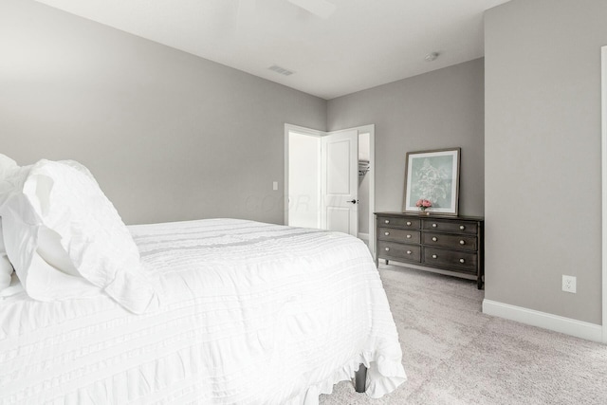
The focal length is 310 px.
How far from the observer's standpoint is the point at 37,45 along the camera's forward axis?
8.93ft

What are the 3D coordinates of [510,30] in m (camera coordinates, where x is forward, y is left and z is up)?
(2.69, -1.79, 1.49)

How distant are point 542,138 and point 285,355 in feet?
8.66

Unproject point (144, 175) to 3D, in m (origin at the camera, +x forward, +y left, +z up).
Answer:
(3.36, 1.72, 0.29)

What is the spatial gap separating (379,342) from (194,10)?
3.10m

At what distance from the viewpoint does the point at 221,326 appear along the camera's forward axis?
3.31 feet

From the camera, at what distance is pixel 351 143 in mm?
5160

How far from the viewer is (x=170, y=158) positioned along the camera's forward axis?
3566mm

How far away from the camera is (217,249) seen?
138 centimetres

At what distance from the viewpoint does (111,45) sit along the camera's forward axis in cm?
312

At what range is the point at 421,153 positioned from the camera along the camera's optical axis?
4.39 metres

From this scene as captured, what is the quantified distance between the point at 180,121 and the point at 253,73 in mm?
1341

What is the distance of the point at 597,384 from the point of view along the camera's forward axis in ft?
5.68

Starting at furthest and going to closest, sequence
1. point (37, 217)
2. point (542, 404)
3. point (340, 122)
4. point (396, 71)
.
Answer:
point (340, 122) > point (396, 71) > point (542, 404) > point (37, 217)

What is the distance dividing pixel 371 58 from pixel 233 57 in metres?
1.71

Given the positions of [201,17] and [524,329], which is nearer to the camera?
[524,329]

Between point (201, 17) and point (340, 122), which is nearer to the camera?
point (201, 17)

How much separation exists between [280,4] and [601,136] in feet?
8.98

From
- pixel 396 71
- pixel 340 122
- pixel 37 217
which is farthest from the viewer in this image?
pixel 340 122

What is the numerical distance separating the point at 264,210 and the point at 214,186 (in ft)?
2.81

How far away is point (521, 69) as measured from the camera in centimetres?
262

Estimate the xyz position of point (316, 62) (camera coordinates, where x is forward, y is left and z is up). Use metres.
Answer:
(3.97, -0.16, 1.79)
